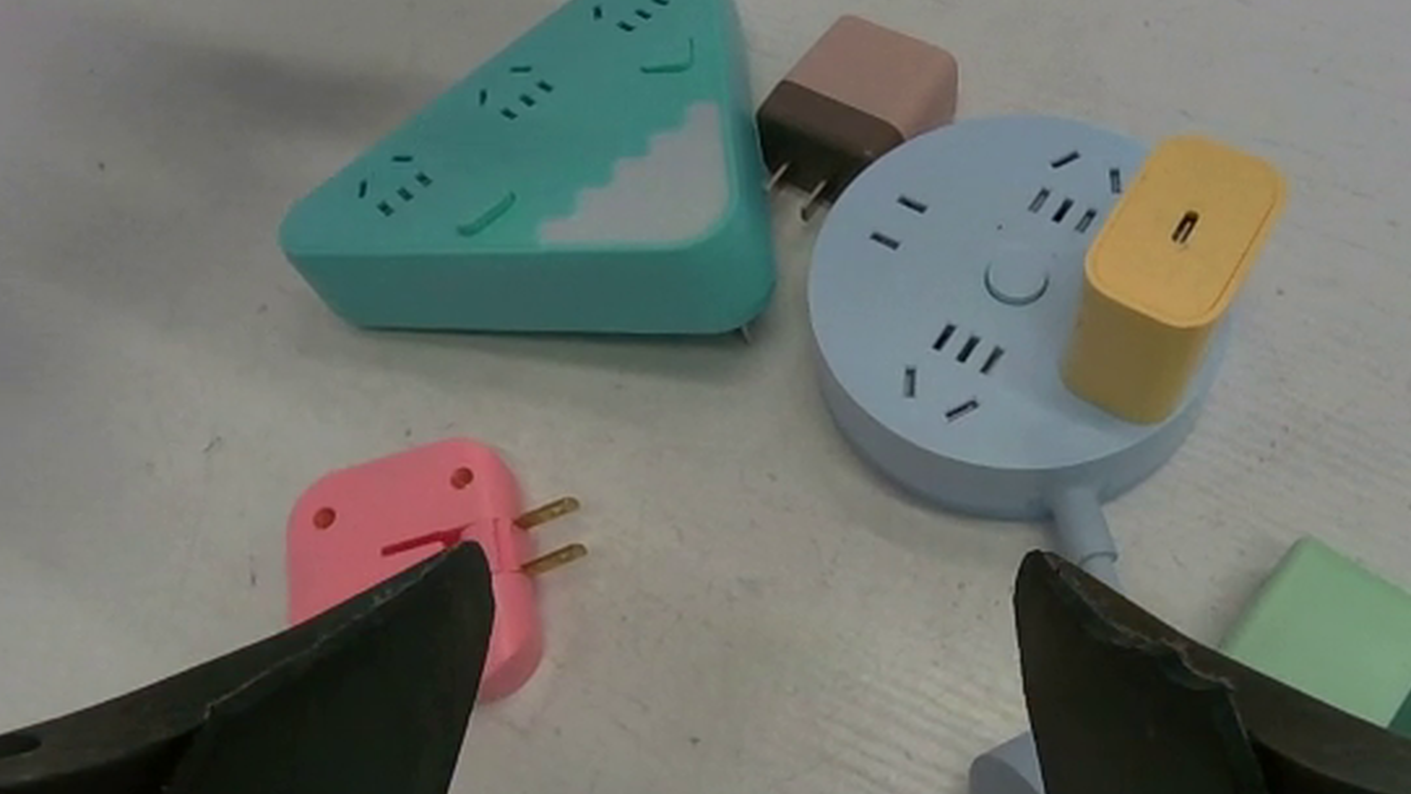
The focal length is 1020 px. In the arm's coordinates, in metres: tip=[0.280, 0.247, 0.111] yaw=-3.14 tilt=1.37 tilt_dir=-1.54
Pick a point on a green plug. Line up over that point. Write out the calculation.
Green plug: at (1365, 652)
Spot straight below the gripper: (819, 724)
Gap right in the picture ≈ 0.111 m
Gap up in the picture ≈ 0.006 m
Picture right, in the arm's axes = (cos(yaw), sin(yaw)) = (cos(-3.14), sin(-3.14)) = (-1.000, -0.002)
Picture up, in the arm's axes = (-sin(yaw), cos(yaw)) = (0.002, -1.000)
Move = gap right * picture right + gap up * picture up = 0.111 * (-1.000, -0.002) + 0.006 * (0.002, -1.000) = (-0.111, -0.006) m
Target = tip + move = (0.280, 0.247) + (-0.111, -0.006) = (0.169, 0.241) m
Length of the move = sqrt((-0.111)^2 + (-0.006)^2) = 0.111 m
Already lined up (within 0.02 m)? 0.111 >= 0.02, so no
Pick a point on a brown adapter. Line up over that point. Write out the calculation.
Brown adapter: at (857, 97)
Spot straight below the gripper: (819, 724)
Gap right in the picture ≈ 0.014 m
Gap up in the picture ≈ 0.159 m
Picture right, in the arm's axes = (cos(yaw), sin(yaw)) = (cos(-3.14), sin(-3.14)) = (-1.000, -0.002)
Picture up, in the arm's axes = (-sin(yaw), cos(yaw)) = (0.002, -1.000)
Move = gap right * picture right + gap up * picture up = 0.014 * (-1.000, -0.002) + 0.159 * (0.002, -1.000) = (-0.014, -0.159) m
Target = tip + move = (0.280, 0.247) + (-0.014, -0.159) = (0.266, 0.088) m
Length of the move = sqrt((-0.014)^2 + (-0.159)^2) = 0.160 m
Already lined up (within 0.02 m)? 0.160 >= 0.02, so no
